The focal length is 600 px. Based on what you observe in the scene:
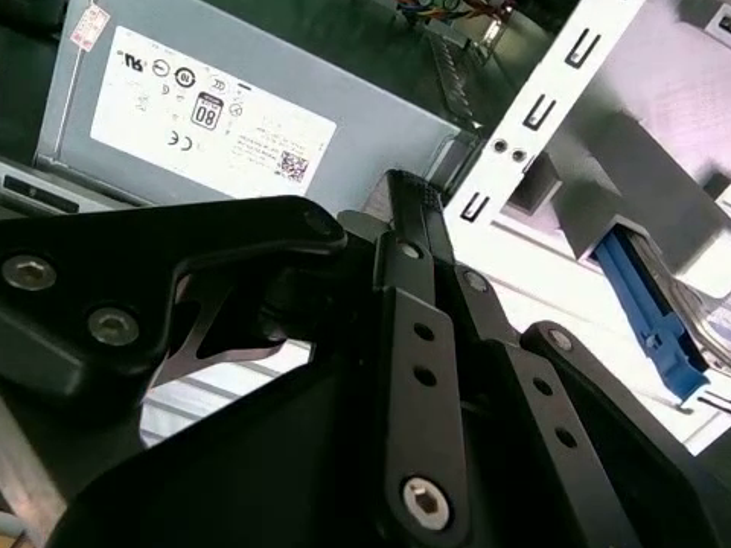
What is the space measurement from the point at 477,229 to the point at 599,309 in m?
0.274

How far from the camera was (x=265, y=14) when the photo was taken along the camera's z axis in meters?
0.203

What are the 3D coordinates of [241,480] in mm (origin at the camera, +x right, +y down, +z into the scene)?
(-13, 22, 66)

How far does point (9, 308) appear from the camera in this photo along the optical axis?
6.9 cm

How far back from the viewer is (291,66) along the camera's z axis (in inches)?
7.59

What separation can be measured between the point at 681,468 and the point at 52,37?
0.365 m

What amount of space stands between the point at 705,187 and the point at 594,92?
100 mm

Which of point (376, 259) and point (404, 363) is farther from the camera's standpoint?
point (376, 259)

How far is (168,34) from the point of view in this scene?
0.616 ft

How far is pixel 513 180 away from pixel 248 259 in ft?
0.401

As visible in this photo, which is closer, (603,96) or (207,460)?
(207,460)

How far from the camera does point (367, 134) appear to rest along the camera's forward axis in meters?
0.205

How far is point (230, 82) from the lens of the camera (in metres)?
0.196

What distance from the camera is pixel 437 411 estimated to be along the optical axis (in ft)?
0.258

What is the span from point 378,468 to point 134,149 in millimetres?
179

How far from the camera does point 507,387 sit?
3.66 inches

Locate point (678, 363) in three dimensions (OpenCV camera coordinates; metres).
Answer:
(0.139, 0.039, 0.270)

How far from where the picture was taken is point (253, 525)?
2.44 inches

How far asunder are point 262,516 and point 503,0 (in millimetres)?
167

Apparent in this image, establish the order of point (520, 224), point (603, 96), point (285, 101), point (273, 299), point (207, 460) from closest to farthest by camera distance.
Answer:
1. point (207, 460)
2. point (273, 299)
3. point (285, 101)
4. point (603, 96)
5. point (520, 224)

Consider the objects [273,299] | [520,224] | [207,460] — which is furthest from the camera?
[520,224]

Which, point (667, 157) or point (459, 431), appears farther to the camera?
point (667, 157)

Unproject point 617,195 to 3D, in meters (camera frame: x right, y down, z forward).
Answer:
(0.156, -0.049, 0.371)
